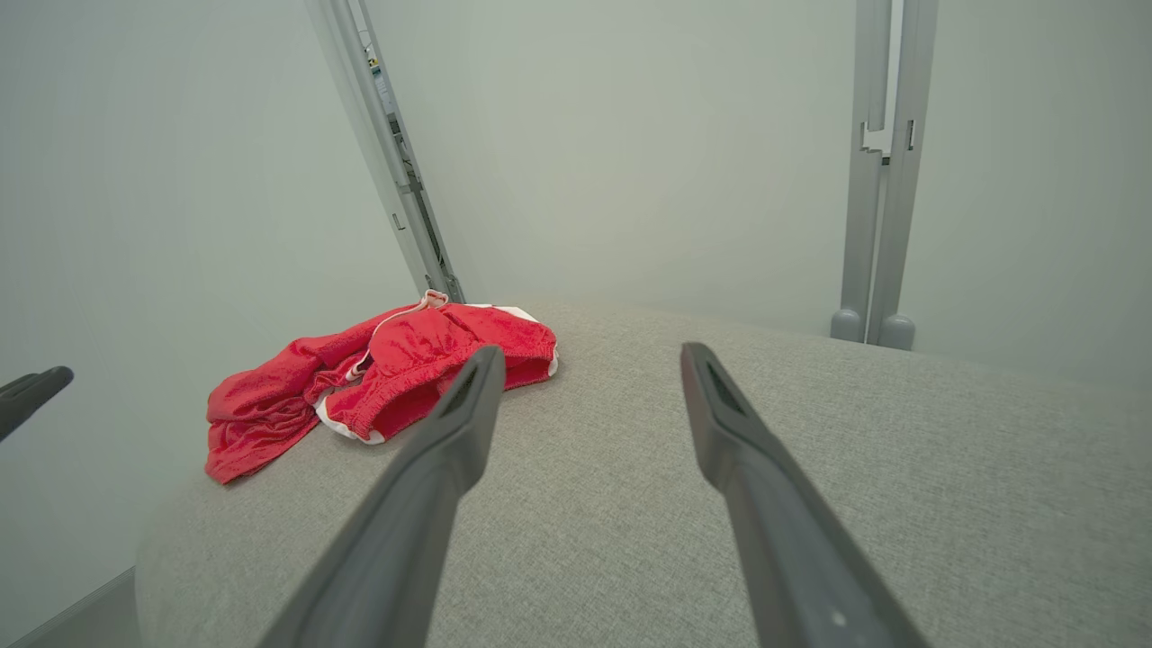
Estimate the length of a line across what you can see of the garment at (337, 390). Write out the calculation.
Real span ≈ 33.1 cm
Edges: (209, 439), (533, 318)
Apparent span = √((533 - 209)² + (439 - 318)²) = 346 px
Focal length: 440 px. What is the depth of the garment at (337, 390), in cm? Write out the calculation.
Distance from the camera = focal length · real span / apparent span = 440 · 33.1 / 346 = 42.1 cm
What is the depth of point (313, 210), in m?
0.824
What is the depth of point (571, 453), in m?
0.314
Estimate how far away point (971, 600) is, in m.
0.181
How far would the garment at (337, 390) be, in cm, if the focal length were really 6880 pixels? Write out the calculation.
Distance from the camera = focal length · real span / apparent span = 6880 · 33.1 / 346 = 658.2 cm
